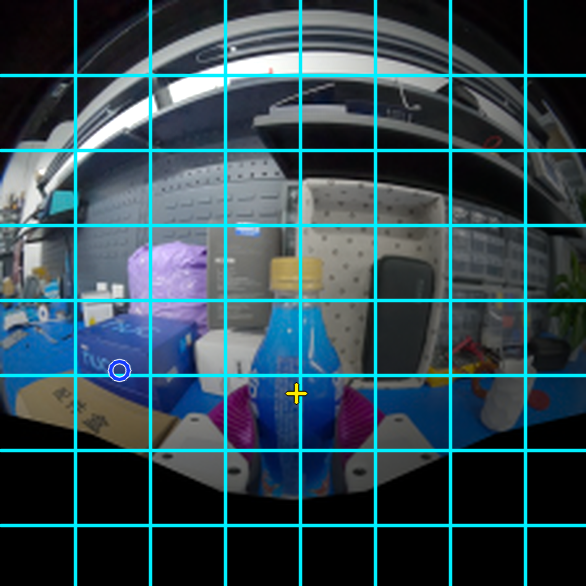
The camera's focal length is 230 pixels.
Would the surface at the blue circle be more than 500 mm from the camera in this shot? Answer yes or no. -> no
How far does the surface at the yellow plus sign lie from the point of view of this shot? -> about 96 mm
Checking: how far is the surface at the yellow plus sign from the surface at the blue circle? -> about 298 mm
